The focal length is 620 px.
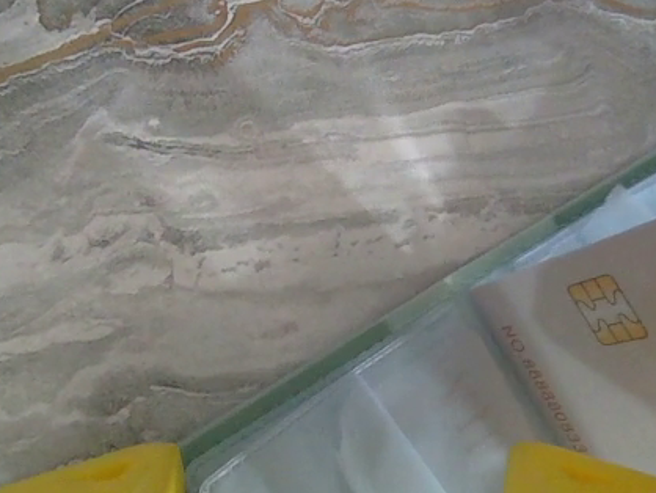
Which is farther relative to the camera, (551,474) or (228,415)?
(228,415)

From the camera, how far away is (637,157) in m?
0.139

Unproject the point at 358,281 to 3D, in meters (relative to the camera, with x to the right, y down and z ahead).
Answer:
(0.006, 0.007, 0.117)

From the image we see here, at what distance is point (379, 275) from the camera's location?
0.118 metres

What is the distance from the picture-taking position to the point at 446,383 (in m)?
0.116

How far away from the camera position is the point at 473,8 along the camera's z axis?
0.441 feet

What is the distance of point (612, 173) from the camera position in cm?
13.6

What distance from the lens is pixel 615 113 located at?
0.140 meters

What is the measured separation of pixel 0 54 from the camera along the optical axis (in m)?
0.108

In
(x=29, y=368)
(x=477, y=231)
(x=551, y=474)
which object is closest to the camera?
(x=551, y=474)

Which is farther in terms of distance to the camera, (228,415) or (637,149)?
(637,149)

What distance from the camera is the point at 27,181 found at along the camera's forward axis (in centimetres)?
10.5

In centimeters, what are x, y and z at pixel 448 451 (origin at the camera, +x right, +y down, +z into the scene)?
(2.2, 3.8, 11.3)

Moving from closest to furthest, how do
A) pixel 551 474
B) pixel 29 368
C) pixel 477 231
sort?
pixel 551 474, pixel 29 368, pixel 477 231

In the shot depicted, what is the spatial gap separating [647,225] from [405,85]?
61 millimetres

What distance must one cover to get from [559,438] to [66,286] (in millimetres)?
93

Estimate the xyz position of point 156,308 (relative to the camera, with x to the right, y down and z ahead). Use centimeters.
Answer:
(-3.0, 1.1, 10.7)

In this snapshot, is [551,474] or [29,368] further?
[29,368]

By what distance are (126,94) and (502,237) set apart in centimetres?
7.8

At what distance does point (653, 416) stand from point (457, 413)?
1.33 inches

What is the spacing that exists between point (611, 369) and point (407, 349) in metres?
0.036

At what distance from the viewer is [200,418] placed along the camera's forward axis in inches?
4.15

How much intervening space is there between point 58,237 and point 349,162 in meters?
0.054
